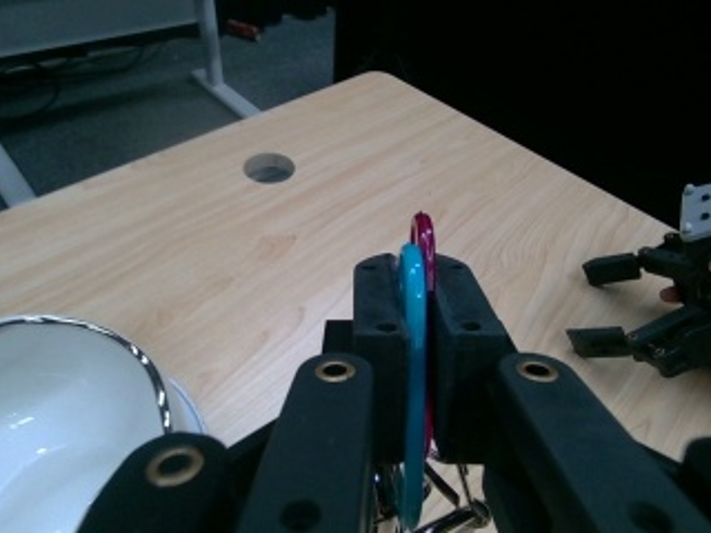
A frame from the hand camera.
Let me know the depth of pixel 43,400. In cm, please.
About 24 centimetres.
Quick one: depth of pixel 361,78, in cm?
About 61 centimetres.
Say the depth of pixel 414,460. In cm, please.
About 9 centimetres.
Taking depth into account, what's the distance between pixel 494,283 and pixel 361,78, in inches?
About 14 inches.
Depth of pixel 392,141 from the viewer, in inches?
About 21 inches.
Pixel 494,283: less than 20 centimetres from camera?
No.
